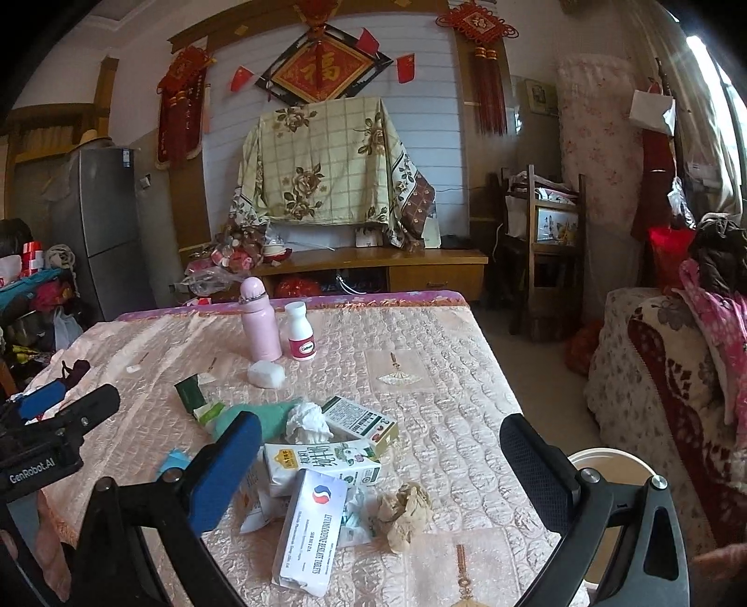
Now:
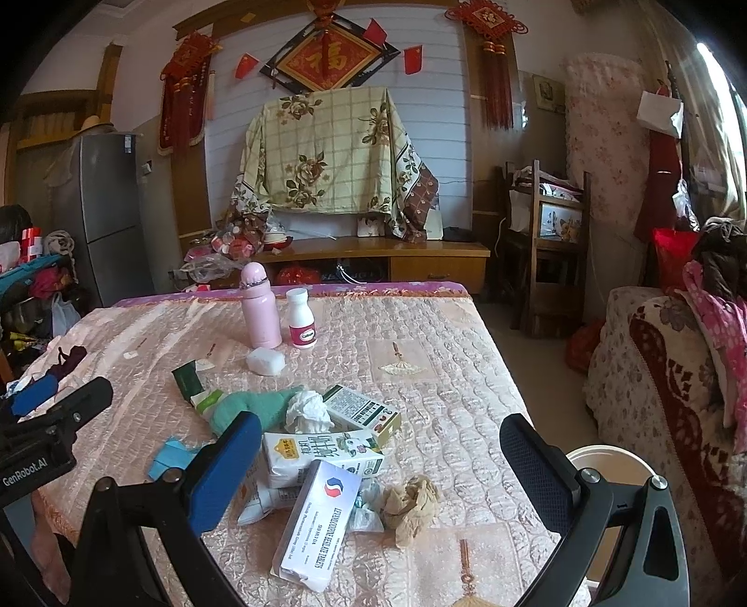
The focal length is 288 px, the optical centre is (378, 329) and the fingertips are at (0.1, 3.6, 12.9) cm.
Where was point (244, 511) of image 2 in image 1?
[246, 519]
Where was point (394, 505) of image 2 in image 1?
[386, 512]
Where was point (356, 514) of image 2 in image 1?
[347, 521]
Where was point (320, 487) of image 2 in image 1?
[309, 495]
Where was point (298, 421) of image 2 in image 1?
[297, 432]
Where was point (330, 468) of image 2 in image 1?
[316, 475]
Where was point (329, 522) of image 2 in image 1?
[321, 528]
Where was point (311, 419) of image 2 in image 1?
[310, 430]
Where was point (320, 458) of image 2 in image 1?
[318, 467]
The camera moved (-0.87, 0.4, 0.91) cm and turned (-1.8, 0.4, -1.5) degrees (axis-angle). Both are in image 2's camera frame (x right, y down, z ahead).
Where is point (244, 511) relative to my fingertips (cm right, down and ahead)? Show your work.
In image 1: (246, 519)
Lens distortion: too large to triangulate
Estimated depth ≈ 22.0 cm
Right of the camera ≈ -13.2 cm
Down from the camera ≈ 18.0 cm
From the fingertips = (right, down, depth) − fingertips = (-13.2, 18.0, 22.0) − (0.1, 3.6, 12.9) = (-13.3, 14.4, 9.1) cm
Between the fingers? no
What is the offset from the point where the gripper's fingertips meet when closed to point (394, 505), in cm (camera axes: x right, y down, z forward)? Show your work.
In image 1: (386, 512)
Lens distortion: too large to triangulate
Estimated depth ≈ 23.2 cm
Right of the camera ≈ 1.5 cm
Down from the camera ≈ 16.4 cm
From the fingertips = (right, down, depth) − fingertips = (1.5, 16.4, 23.2) − (0.1, 3.6, 12.9) = (1.4, 12.8, 10.3) cm
Between the fingers? no
